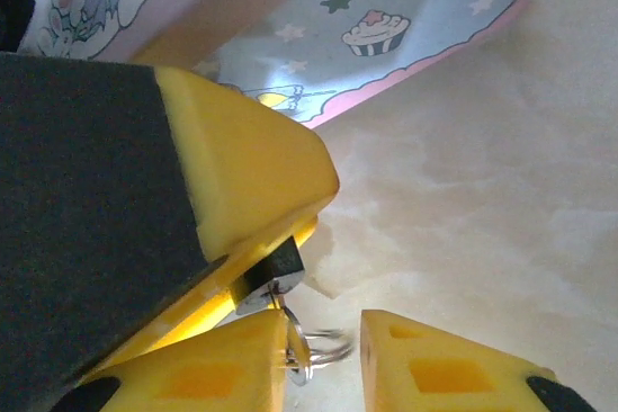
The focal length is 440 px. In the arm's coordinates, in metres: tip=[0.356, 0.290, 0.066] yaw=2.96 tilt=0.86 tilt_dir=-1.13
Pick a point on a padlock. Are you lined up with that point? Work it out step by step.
Padlock: at (284, 262)
Going straight down, the gripper lands at: (327, 326)
Offset right in the picture ≈ -0.003 m
Offset up in the picture ≈ 0.014 m
Picture right, in the arm's axes = (cos(yaw), sin(yaw)) = (cos(2.96), sin(2.96)) = (-0.984, 0.181)
Picture up, in the arm's axes = (-sin(yaw), cos(yaw)) = (-0.181, -0.984)
Move = offset right * picture right + offset up * picture up = -0.003 * (-0.984, 0.181) + 0.014 * (-0.181, -0.984) = (0.000, -0.014) m
Target = tip + move = (0.356, 0.290) + (0.000, -0.014) = (0.356, 0.276) m
Length of the move = sqrt(0.000^2 + (-0.014)^2) = 0.014 m
Lined up (within 0.02 m)? 0.014 < 0.02, so yes
